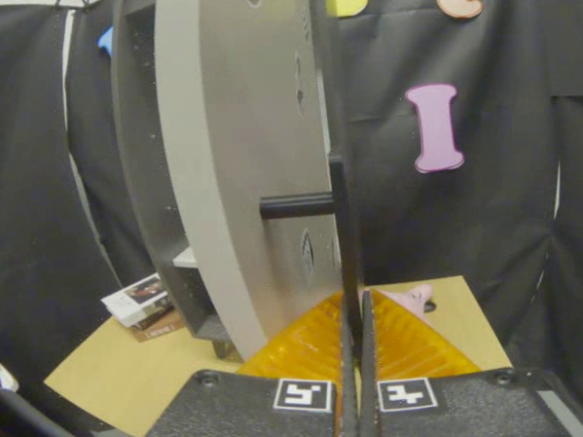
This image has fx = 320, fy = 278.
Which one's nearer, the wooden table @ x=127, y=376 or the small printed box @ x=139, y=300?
The wooden table sits closer.
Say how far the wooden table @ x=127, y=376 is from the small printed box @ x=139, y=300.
Looks like 26.3 cm.
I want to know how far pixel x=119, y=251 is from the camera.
116.8 cm, roughly.
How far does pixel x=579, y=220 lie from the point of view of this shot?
Close to 70.1 cm.
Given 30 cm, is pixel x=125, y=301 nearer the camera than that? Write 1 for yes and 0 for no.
0
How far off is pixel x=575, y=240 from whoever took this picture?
Estimated at 73.2 cm.
